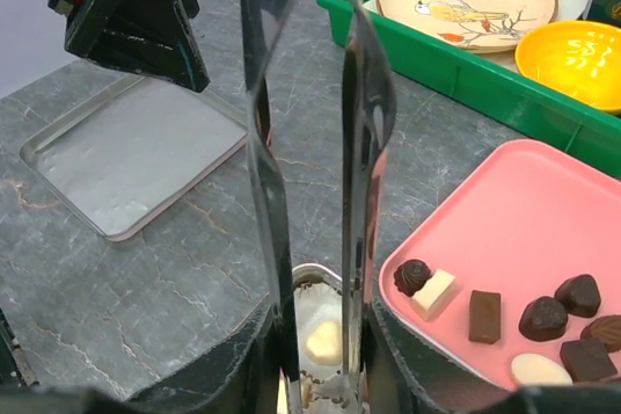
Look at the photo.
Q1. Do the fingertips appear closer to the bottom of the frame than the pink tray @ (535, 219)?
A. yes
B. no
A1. A. yes

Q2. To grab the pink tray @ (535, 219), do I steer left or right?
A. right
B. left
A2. A. right

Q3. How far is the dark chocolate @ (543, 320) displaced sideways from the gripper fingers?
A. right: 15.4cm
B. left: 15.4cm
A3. A. right: 15.4cm

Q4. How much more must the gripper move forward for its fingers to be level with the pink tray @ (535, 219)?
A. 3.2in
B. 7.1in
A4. B. 7.1in

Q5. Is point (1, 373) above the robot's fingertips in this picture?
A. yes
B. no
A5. B. no

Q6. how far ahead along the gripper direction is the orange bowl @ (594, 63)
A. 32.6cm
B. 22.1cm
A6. A. 32.6cm

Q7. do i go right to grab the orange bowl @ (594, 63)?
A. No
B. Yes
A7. B. Yes

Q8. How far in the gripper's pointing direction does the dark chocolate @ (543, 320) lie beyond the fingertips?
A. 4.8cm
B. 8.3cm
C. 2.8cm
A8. B. 8.3cm

